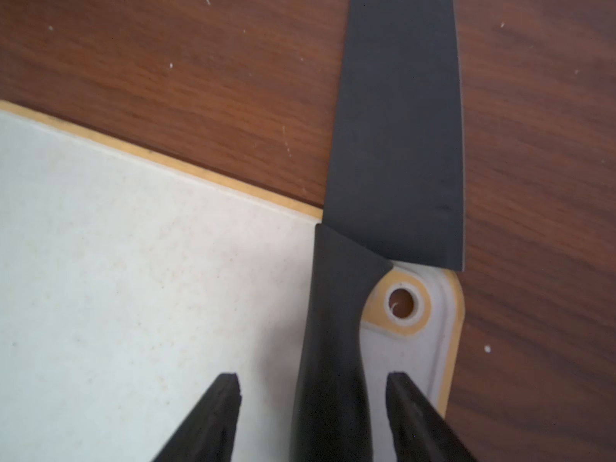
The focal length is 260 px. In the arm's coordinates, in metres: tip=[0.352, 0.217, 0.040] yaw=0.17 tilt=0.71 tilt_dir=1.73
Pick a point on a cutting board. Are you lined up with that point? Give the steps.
Cutting board: pixel (117, 272)
Where the gripper would land if lowered straight down: (301, 372)
Error right in the image ≈ -0.088 m
Error up in the image ≈ 0.037 m
Image right, in the arm's axes = (cos(yaw), sin(yaw)) = (cos(0.17), sin(0.17)) = (0.986, 0.169)
Image up, in the arm's axes = (-sin(yaw), cos(yaw)) = (-0.169, 0.986)
Move = error right * image right + error up * image up = -0.088 * (0.986, 0.169) + 0.037 * (-0.169, 0.986) = (-0.093, 0.022) m
Goal = tip + move = (0.352, 0.217) + (-0.093, 0.022) = (0.259, 0.239) m
Length of the move = sqrt((-0.093)^2 + 0.022^2) = 0.096 m
Lined up (within 0.02 m)? 0.096 >= 0.02, so no
